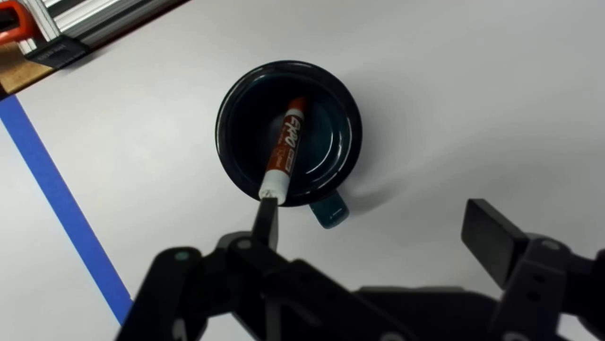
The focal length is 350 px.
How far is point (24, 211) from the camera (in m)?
0.343
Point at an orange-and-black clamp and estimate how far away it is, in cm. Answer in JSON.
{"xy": [17, 24], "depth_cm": 28.5}
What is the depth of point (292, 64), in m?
0.241
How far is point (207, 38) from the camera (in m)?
0.331
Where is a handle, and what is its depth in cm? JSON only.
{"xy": [331, 210], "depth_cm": 26.9}
